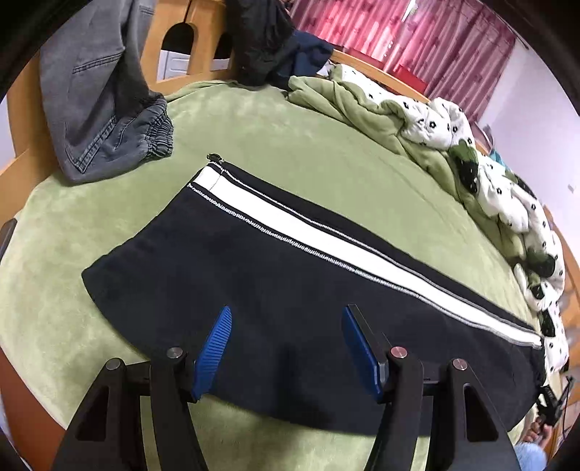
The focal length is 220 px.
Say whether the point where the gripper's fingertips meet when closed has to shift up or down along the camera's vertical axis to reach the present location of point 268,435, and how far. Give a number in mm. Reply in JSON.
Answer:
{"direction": "down", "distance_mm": 103}

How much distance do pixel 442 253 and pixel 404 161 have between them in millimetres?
404

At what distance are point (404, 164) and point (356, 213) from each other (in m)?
0.436

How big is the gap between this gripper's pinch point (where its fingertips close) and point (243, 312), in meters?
0.059

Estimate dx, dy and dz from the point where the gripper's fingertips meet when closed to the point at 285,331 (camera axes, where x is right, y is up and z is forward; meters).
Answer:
(-0.001, -0.033, 0.048)

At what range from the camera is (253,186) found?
25.2 cm

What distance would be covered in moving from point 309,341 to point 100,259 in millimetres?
204

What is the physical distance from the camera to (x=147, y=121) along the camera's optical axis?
0.282 meters

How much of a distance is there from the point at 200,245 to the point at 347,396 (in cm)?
19.0

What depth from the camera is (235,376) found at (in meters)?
0.144

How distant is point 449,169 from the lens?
0.610 metres

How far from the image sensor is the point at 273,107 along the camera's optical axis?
550 millimetres

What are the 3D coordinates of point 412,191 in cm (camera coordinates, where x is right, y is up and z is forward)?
(32.3, 15.5, 49.3)

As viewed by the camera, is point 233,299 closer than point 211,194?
Yes

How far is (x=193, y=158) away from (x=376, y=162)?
1.477ft

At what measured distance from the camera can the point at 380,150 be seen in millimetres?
603

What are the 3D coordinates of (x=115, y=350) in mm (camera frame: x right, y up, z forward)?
(-133, -77, 122)

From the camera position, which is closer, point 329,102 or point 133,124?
point 133,124

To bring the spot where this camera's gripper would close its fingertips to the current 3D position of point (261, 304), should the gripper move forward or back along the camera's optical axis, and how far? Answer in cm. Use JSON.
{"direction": "forward", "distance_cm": 5.6}

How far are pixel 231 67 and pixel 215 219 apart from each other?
30.21 inches

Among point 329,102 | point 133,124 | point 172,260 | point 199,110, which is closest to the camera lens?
point 172,260

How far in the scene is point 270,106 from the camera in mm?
548

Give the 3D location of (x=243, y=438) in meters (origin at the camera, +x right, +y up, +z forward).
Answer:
(-0.031, -0.137, 0.118)

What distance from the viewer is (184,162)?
11.23 inches

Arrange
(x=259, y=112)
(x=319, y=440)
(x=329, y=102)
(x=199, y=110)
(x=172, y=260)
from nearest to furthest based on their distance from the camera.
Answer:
(x=319, y=440) < (x=172, y=260) < (x=199, y=110) < (x=259, y=112) < (x=329, y=102)

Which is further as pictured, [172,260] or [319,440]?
[172,260]

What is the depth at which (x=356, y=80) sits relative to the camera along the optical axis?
2.116ft
